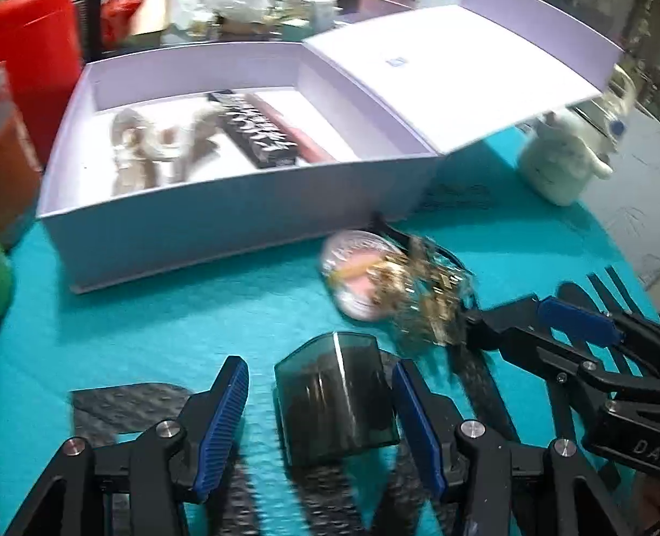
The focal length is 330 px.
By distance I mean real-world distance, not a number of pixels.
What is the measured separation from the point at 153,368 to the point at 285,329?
0.068m

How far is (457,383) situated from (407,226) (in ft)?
0.378

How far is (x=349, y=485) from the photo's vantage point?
0.400ft

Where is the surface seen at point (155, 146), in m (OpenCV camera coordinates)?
(-0.103, -0.073, 0.169)

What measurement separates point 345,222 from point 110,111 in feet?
0.841

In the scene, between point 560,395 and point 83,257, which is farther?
point 560,395

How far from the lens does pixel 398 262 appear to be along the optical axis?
0.166m

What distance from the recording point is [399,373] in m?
0.107

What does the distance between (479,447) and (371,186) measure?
15.3 cm

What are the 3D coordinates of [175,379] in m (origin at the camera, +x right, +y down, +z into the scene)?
(-0.070, 0.050, 0.133)

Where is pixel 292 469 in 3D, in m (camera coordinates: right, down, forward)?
(-0.015, 0.085, 0.122)

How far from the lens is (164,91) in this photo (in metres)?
0.266

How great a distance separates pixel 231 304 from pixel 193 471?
106 millimetres

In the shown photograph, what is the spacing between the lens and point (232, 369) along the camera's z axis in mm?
107

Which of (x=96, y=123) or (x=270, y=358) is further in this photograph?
(x=96, y=123)

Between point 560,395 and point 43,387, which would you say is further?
point 560,395

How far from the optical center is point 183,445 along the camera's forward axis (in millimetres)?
70

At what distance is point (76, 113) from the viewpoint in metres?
0.163

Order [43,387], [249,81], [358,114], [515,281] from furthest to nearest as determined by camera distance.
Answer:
[249,81] → [358,114] → [515,281] → [43,387]

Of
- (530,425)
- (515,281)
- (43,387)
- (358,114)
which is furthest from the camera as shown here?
(358,114)

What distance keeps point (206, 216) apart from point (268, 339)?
0.067m

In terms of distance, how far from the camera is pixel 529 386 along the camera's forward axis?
0.174 metres

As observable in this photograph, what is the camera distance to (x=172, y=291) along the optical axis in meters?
0.159
